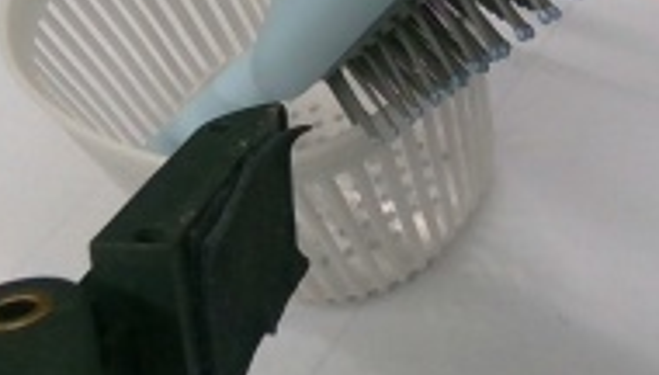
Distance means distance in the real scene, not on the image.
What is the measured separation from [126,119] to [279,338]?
8.8cm

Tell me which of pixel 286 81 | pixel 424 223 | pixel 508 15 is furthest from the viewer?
pixel 424 223

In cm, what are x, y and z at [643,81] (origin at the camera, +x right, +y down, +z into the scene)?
(11.6, -3.9, 26.3)

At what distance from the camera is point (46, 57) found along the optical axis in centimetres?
23.7

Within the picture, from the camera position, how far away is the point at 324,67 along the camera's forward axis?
15.2 centimetres

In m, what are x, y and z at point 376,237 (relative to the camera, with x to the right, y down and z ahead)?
(0.014, 0.014, 0.214)

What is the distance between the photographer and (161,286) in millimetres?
75

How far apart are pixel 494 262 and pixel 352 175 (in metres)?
0.080

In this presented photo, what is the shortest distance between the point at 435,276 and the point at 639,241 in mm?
67

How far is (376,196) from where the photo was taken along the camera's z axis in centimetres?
19.8

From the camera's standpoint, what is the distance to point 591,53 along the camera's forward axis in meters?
0.276

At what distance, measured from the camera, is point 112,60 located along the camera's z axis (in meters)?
0.265

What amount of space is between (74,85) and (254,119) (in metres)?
0.165

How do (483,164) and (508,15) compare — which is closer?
(508,15)

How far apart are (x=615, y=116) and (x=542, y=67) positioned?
0.036 meters

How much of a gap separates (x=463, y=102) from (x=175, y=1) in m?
0.125

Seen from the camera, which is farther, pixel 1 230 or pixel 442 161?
pixel 1 230

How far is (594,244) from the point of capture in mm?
235

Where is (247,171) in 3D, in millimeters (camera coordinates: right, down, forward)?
(-9, -2, 90)

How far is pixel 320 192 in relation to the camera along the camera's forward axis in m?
0.185

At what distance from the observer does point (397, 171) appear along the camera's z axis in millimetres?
193

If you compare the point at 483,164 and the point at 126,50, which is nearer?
the point at 483,164

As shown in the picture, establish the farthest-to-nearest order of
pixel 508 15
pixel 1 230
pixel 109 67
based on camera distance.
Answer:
pixel 1 230
pixel 109 67
pixel 508 15
